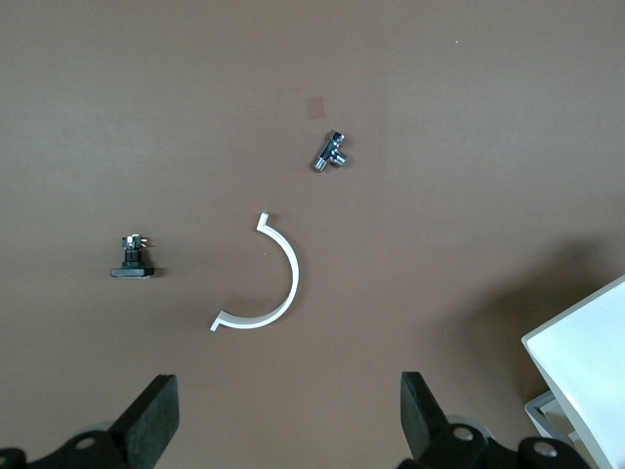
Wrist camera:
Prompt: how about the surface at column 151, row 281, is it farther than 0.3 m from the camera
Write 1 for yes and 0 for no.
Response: 1

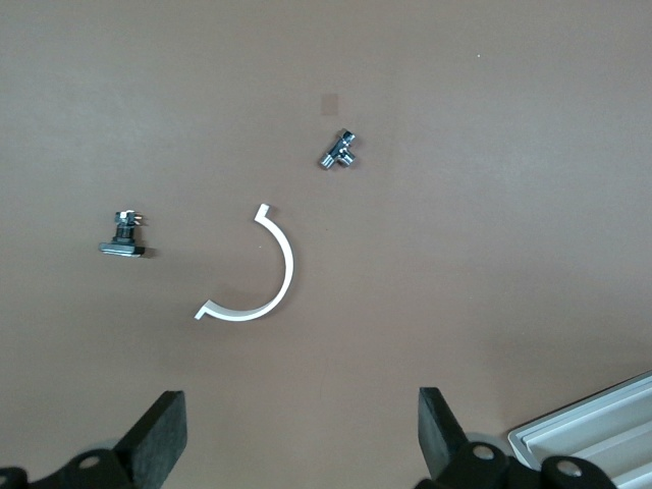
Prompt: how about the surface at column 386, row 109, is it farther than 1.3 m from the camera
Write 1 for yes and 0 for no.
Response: 0

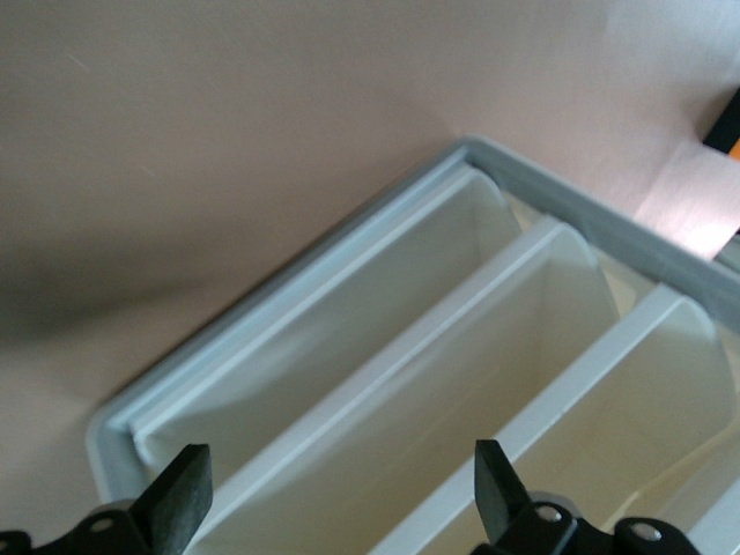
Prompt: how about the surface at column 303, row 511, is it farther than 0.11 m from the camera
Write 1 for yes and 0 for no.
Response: 1

